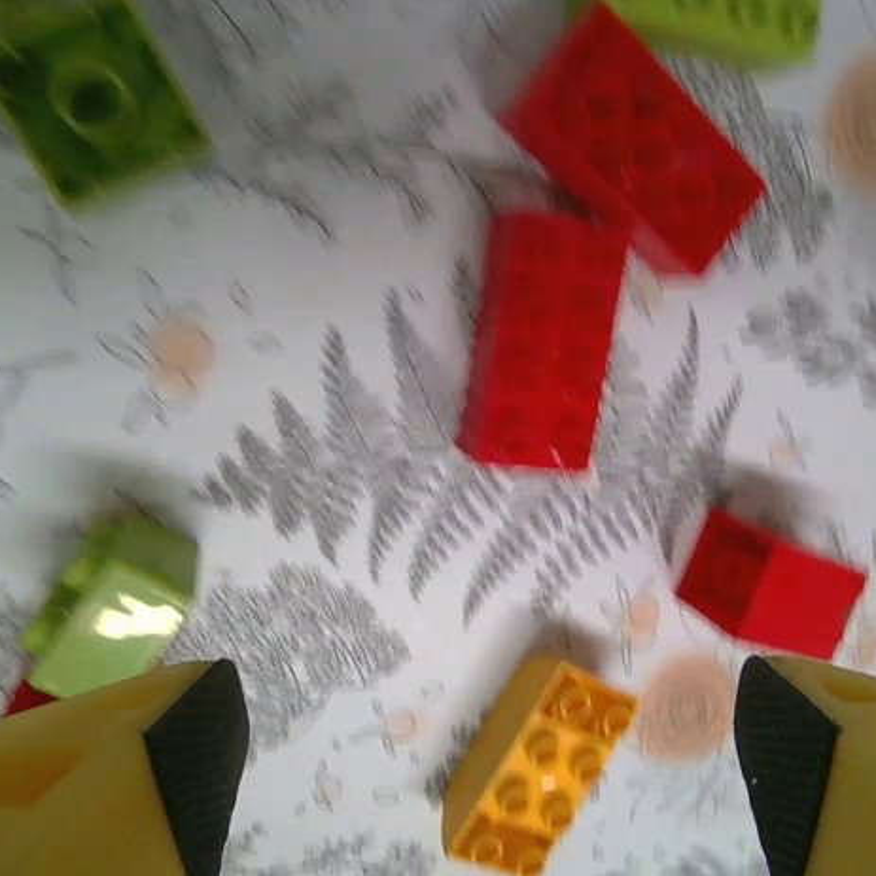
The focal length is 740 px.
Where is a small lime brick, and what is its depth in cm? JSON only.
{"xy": [110, 602], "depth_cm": 14.9}
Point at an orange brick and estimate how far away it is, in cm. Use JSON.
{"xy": [540, 763], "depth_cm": 20.3}
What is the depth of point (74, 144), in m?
0.140
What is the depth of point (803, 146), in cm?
21.6
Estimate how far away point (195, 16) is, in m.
0.161
